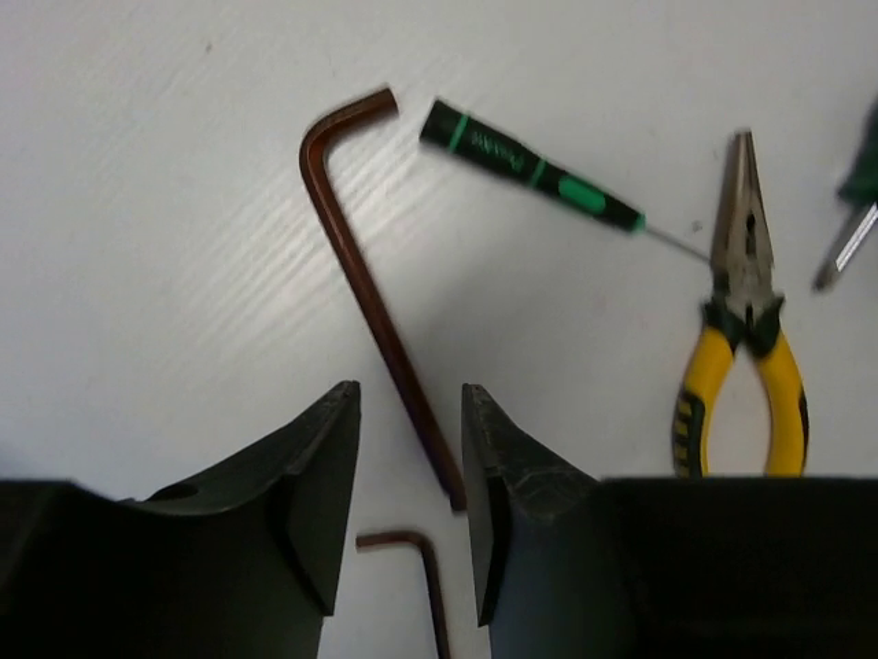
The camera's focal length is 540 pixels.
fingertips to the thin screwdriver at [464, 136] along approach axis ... 10.8 cm
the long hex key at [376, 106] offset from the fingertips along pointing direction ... 12.4 cm
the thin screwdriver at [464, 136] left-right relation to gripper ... right
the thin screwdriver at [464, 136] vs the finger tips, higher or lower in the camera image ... higher
